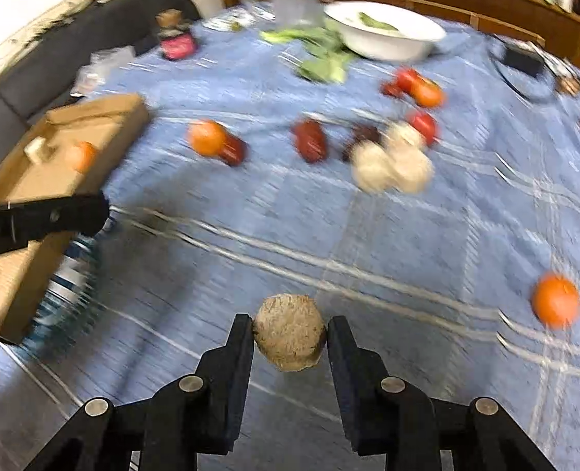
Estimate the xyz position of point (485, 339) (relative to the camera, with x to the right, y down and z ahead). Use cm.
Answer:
(11.5, 6.1, 15.4)

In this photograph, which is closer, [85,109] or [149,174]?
[149,174]

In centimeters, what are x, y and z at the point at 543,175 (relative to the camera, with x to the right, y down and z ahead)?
(23.2, -5.6, 21.8)

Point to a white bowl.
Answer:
(383, 30)

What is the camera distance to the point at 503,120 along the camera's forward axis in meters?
0.234

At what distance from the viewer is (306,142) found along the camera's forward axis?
245mm

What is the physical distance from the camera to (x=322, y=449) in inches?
5.29

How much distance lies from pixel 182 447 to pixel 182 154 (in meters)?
0.276

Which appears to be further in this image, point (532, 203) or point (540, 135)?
point (540, 135)

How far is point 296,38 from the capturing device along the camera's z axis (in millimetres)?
415

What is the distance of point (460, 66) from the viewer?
339 millimetres

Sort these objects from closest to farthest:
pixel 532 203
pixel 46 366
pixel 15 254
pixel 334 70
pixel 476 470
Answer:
pixel 476 470
pixel 46 366
pixel 532 203
pixel 15 254
pixel 334 70

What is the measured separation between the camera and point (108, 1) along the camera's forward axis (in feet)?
2.920

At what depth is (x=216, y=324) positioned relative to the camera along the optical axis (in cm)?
18.5

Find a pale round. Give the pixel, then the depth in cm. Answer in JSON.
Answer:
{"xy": [290, 339], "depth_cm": 11.3}

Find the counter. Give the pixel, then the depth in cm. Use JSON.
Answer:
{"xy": [396, 247], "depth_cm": 20.1}

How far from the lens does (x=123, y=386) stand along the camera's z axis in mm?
164

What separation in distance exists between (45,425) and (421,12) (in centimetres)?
110.6

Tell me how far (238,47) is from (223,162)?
29.8cm

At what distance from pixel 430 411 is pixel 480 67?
0.454m
